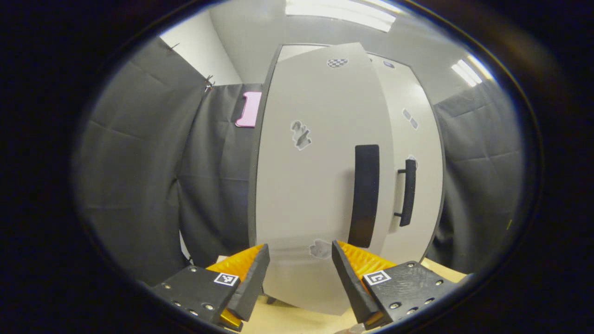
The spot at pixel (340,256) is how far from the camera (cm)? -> About 10.4 centimetres.
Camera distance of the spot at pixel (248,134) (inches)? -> About 34.6 inches.
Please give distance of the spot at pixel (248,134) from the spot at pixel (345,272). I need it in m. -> About 0.933 metres.
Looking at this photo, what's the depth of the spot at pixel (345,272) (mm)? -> About 81 millimetres.
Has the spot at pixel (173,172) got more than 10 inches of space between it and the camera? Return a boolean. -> True
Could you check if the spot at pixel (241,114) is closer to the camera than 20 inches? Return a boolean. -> False
